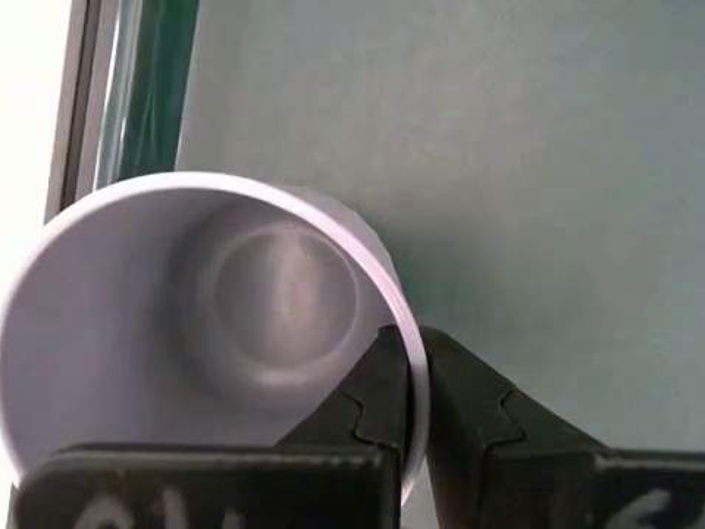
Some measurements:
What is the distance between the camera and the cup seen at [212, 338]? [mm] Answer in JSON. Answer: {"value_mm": 154}
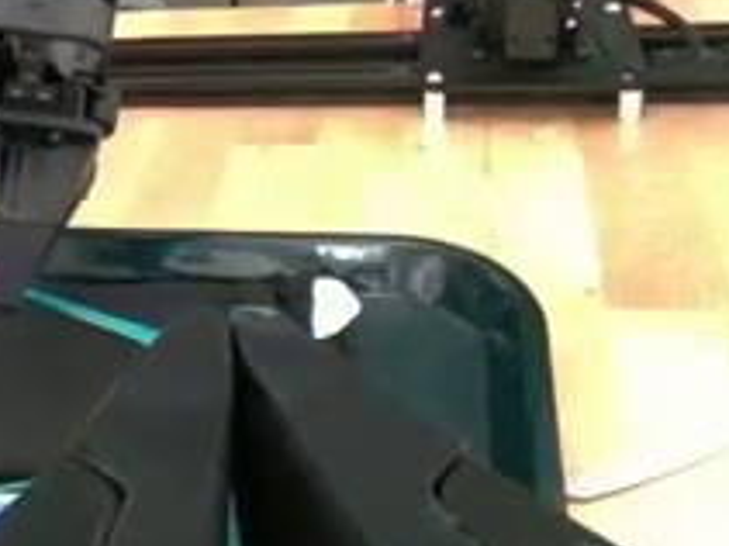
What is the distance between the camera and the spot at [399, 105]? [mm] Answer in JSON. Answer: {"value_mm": 711}
